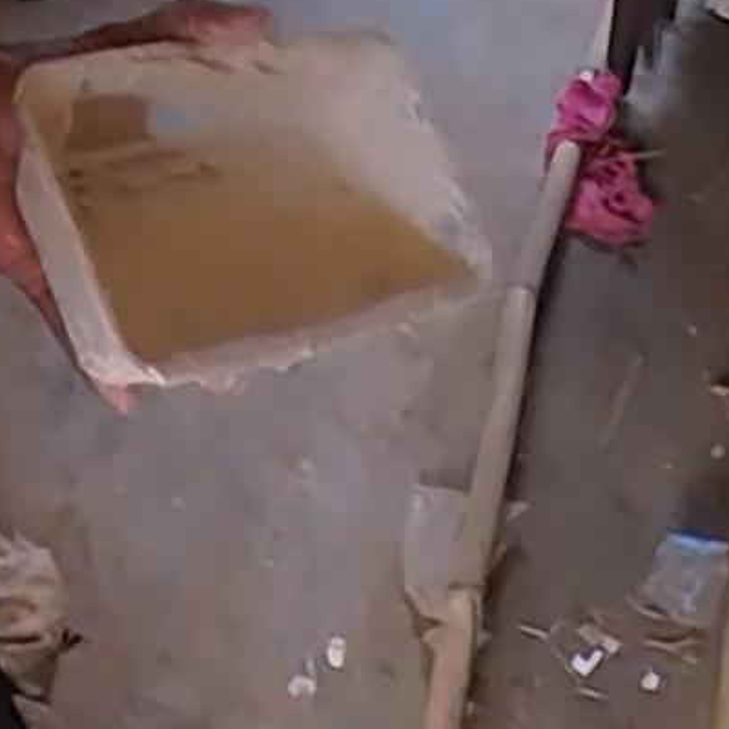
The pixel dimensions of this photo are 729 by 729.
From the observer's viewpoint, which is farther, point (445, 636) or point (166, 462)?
point (166, 462)

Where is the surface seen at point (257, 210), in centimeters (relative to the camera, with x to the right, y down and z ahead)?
(-4.6, -6.6, 55.4)

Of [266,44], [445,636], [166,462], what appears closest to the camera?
[266,44]

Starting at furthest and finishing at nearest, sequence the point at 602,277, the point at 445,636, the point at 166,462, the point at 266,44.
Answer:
the point at 602,277 → the point at 166,462 → the point at 445,636 → the point at 266,44

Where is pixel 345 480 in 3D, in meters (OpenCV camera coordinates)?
(-0.023, 0.135, 1.523)

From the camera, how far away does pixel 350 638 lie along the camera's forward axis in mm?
1377

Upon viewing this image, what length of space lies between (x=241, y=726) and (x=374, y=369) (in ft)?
1.503

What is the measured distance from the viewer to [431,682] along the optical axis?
1307 millimetres

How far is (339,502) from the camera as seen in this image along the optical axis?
4.924 ft

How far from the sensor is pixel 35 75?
442 millimetres

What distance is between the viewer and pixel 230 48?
485 mm

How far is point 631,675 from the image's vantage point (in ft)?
4.466

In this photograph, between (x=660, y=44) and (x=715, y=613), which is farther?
(x=660, y=44)

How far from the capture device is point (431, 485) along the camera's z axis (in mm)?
1491

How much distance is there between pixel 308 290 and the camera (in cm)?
56.1

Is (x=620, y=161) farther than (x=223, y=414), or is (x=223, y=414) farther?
(x=620, y=161)

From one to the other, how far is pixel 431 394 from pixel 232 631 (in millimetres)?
369

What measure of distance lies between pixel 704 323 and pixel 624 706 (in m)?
0.523

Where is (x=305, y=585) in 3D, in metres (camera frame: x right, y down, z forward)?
(-0.065, 0.242, 1.430)

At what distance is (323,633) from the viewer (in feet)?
4.557

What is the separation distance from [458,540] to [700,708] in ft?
0.970

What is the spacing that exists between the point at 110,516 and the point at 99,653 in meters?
0.158

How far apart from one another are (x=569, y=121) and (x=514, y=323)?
33.8 centimetres
